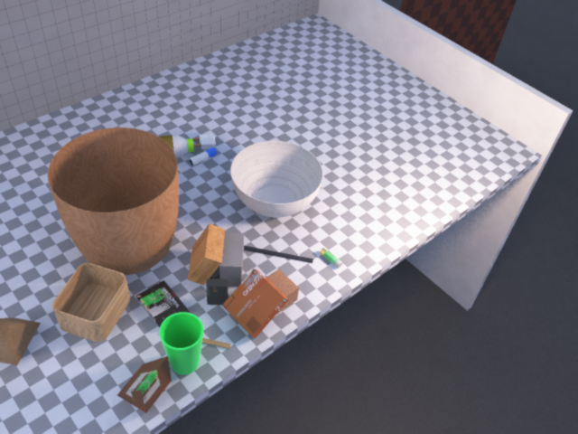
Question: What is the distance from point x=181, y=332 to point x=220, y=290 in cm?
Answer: 11 centimetres

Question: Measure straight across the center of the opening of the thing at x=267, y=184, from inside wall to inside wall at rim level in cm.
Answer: 19 centimetres

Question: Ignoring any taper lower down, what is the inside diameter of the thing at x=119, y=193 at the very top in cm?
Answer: 22 centimetres

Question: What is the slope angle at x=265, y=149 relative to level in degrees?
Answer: 79°

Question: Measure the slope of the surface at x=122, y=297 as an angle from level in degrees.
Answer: 90°

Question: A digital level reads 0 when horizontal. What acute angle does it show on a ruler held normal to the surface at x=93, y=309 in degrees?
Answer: 90°

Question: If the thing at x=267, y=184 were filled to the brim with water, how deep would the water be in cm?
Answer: 9 centimetres

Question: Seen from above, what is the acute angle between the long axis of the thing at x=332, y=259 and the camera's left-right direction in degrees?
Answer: 45°

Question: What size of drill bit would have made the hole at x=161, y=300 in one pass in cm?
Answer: 3 centimetres

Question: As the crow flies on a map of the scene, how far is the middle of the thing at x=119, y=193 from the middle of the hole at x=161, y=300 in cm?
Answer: 17 centimetres

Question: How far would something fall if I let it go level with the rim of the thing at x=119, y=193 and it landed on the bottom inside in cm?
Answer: 19 centimetres

